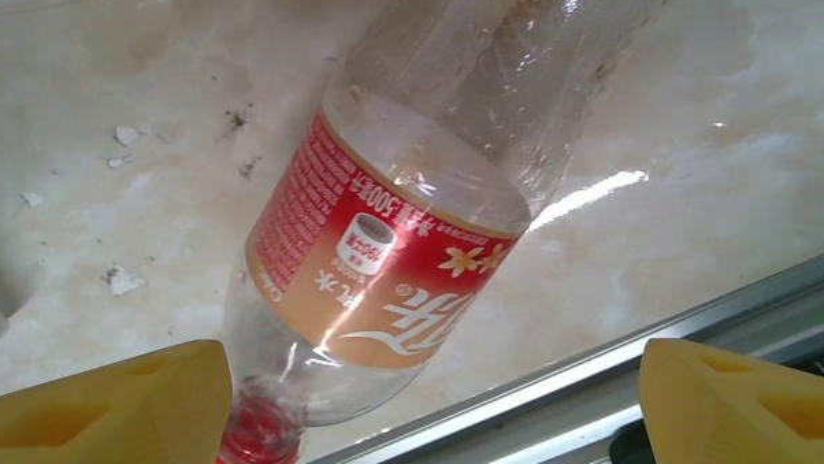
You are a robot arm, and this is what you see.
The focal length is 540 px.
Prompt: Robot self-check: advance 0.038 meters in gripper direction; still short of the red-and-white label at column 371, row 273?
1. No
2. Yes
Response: 1.

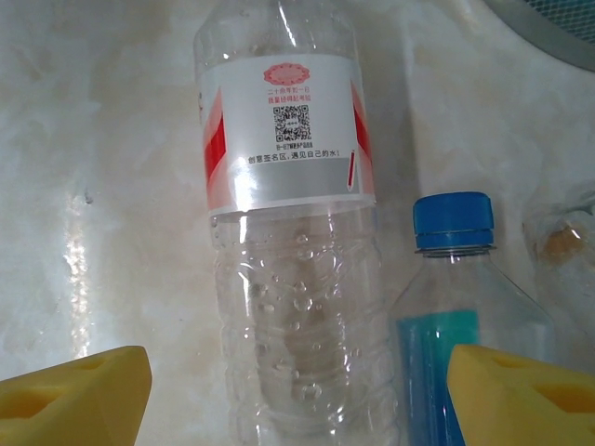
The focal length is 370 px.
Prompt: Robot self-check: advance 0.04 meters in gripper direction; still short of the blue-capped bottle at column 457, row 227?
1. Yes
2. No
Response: 1.

